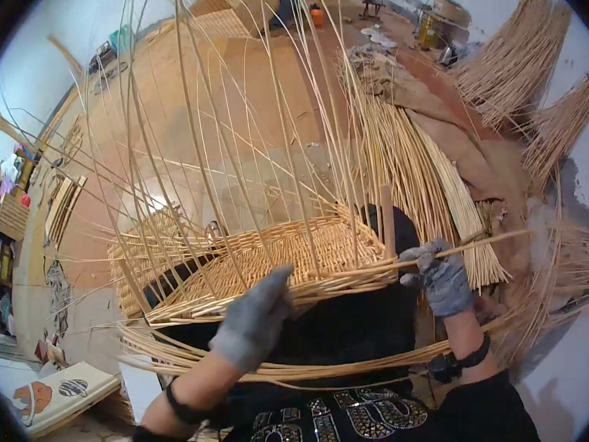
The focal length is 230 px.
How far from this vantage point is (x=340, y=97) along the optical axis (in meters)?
1.102

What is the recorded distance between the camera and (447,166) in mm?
834

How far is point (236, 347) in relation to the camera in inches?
7.99

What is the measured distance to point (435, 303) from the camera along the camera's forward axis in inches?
10.38

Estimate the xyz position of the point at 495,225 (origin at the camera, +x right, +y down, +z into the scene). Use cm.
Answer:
(78.7, 1.1, 62.5)

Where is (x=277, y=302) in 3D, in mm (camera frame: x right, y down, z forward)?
(-20, 92, 243)

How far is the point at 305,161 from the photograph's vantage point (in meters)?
0.962

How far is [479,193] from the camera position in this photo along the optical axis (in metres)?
0.698

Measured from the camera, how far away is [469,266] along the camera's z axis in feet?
2.246

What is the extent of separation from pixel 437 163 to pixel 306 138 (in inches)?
25.55

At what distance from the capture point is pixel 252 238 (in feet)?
2.393

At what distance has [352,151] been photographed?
39.02 inches

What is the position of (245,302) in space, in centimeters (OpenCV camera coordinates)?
(-5.2, 8.5, 22.6)
